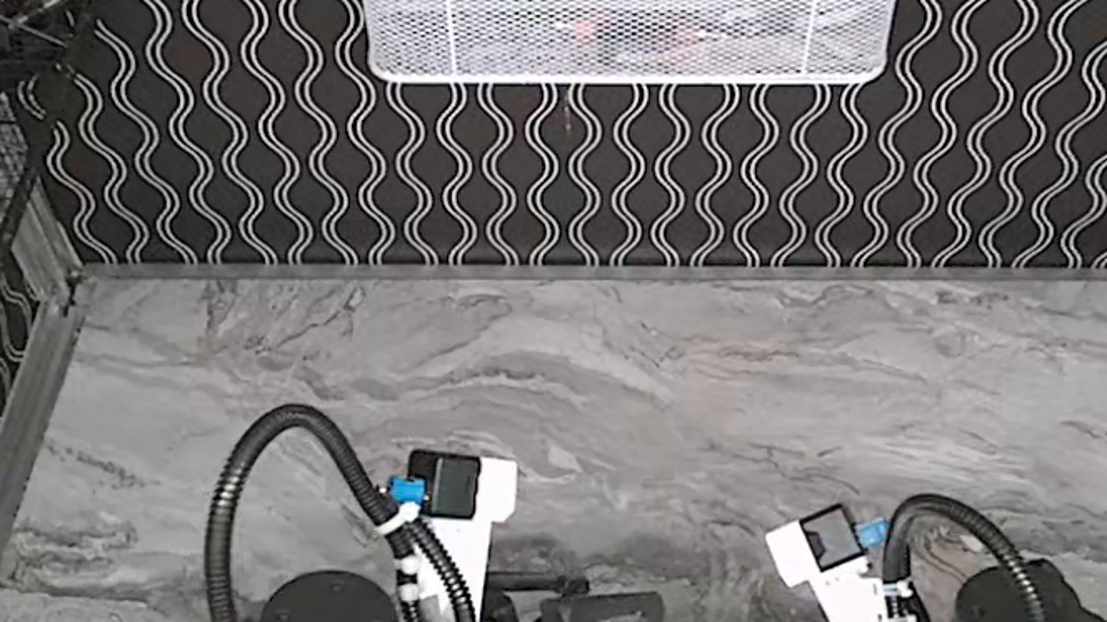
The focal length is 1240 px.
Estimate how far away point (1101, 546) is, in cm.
103.5
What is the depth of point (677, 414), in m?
1.119
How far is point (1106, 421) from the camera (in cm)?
112.2
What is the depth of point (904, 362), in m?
1.158
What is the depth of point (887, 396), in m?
1.132
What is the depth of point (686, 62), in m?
0.919
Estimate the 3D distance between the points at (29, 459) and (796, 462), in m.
0.672
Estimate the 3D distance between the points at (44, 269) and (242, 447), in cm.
84.5
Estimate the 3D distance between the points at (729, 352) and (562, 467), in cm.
20.4
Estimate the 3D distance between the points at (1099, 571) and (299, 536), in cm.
66.1
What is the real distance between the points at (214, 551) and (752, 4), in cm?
66.0
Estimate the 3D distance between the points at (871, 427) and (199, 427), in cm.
60.1
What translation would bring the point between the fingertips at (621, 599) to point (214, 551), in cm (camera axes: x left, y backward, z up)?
16.5, 18.9, 4.8
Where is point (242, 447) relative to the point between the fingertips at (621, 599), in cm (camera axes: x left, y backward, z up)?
15.4, 18.5, 8.8
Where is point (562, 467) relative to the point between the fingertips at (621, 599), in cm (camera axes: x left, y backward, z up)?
3.9, -40.2, 5.2
